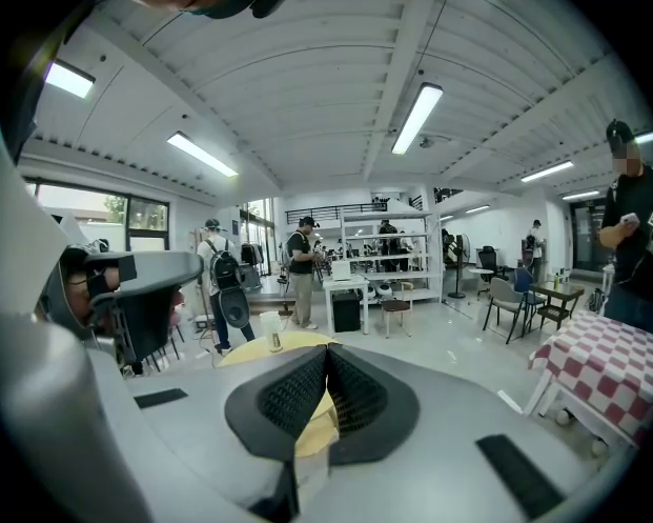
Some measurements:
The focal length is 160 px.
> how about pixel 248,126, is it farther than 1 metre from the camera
yes
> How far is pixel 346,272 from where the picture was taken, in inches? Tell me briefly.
The distance from the camera to pixel 346,272 is 87.8 inches.
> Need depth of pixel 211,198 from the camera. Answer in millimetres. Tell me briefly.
The camera is separated from pixel 211,198 by 3387 millimetres.
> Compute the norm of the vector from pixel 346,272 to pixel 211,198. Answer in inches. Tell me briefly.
As the crow flies, pixel 346,272 to pixel 211,198 is 151.5 inches.
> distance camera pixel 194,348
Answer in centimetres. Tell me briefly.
From the viewpoint of this photo, pixel 194,348 is 172.3 centimetres away.
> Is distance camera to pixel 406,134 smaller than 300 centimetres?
yes
